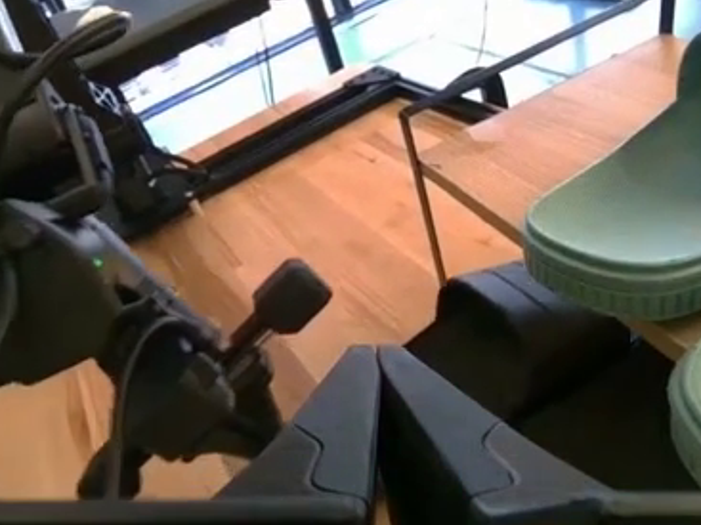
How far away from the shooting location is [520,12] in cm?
326.8

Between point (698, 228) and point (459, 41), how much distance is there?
319.7cm

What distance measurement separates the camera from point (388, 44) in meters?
3.392

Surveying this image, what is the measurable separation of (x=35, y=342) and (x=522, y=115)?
0.988 ft

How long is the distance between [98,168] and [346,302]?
0.277 meters

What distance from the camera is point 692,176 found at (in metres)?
0.261

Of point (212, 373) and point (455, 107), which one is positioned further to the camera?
point (455, 107)

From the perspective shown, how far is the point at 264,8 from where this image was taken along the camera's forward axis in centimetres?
103.6

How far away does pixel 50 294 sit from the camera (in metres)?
0.259

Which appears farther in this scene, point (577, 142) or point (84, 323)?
point (577, 142)

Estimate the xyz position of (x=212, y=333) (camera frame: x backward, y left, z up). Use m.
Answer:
(-0.341, 0.077, -0.039)

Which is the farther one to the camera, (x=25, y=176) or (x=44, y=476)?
(x=44, y=476)

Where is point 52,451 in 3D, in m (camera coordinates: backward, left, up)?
(-0.487, 0.241, -0.153)

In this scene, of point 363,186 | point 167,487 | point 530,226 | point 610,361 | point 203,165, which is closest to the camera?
point 530,226

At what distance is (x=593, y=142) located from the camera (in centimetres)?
34.5

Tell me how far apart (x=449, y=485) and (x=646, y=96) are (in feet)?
1.189

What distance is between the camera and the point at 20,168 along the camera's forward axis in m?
0.280

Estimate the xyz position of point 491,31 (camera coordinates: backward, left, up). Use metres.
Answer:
(-3.173, -0.712, 1.172)

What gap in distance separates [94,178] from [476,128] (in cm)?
23.1

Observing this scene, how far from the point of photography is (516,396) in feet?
1.140

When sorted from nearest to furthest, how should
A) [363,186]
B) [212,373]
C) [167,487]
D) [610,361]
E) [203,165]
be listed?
1. [212,373]
2. [610,361]
3. [167,487]
4. [363,186]
5. [203,165]

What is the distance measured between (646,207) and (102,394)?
452mm

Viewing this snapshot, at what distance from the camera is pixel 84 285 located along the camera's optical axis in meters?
0.262
